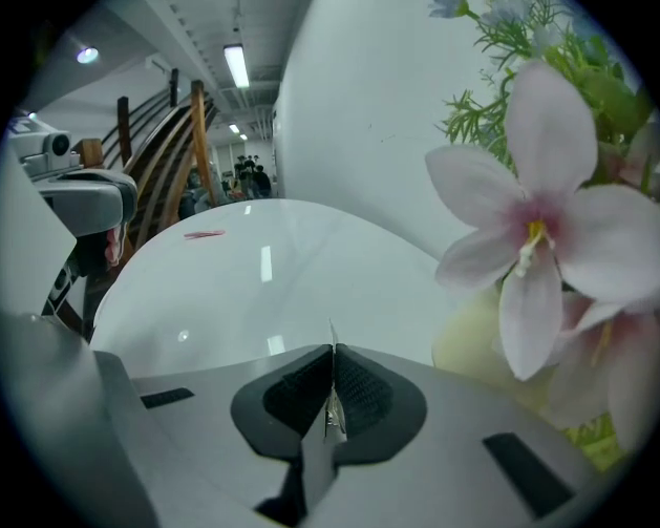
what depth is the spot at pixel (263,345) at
12.6 centimetres.
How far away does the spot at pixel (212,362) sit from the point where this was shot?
10.7 centimetres.
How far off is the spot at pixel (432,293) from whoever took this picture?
17.5 centimetres.
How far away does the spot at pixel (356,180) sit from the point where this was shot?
44.1 centimetres.
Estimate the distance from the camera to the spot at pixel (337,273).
20.8 centimetres.
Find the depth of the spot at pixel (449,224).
20.6 centimetres.
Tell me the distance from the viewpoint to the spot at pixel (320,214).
40.2 centimetres.
